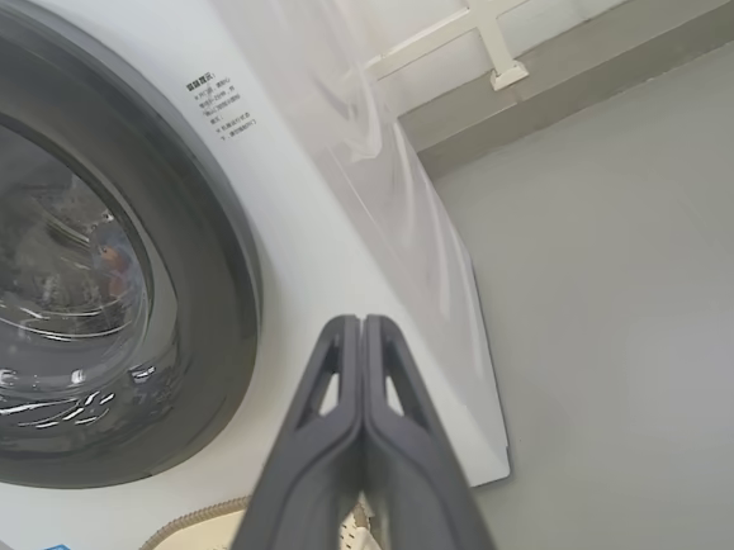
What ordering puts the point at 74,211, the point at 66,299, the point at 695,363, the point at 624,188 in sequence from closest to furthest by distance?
the point at 74,211
the point at 66,299
the point at 695,363
the point at 624,188

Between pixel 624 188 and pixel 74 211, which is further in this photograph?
pixel 624 188

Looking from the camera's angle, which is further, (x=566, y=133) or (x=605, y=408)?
(x=566, y=133)

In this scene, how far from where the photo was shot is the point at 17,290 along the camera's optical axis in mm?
566

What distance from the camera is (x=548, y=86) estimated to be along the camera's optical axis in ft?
3.969

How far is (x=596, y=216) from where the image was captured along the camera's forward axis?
951 millimetres

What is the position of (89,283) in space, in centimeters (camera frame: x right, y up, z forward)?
(-25.7, -0.8, 56.5)

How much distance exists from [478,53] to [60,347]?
1126mm

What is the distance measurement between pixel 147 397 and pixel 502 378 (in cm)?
43.5

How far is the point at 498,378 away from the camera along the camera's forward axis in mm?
790

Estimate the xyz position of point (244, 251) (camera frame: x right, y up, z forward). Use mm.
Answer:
(-91, 17, 454)

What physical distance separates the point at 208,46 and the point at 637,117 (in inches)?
36.17

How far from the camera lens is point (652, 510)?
56.7 centimetres

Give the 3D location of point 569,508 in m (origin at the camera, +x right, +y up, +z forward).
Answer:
(0.196, -0.228, 0.608)

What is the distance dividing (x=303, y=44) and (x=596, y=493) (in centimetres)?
50.7

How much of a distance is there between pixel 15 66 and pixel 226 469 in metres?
0.427

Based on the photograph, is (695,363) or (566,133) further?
(566,133)

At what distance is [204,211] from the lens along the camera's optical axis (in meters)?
0.432

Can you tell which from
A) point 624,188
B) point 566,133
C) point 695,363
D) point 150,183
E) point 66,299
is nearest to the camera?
point 150,183

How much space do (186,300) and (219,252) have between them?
6.3cm

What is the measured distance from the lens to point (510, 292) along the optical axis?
911 mm

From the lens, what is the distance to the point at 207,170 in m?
0.429

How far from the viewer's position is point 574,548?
22.67 inches
